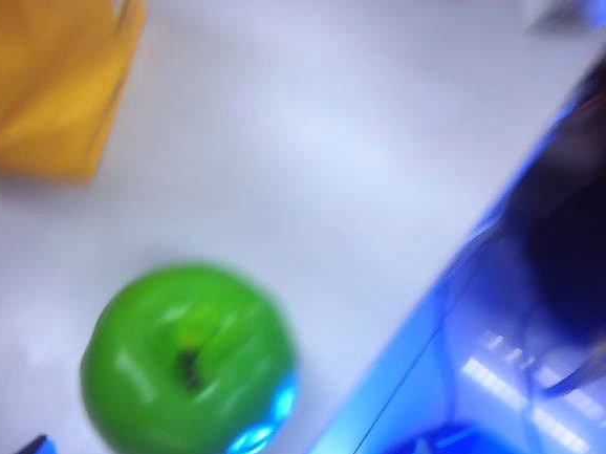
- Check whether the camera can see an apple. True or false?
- True.
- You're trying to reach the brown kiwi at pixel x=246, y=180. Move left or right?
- No brown kiwi in view.
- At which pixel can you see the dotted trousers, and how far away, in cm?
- Can't see any dotted trousers.
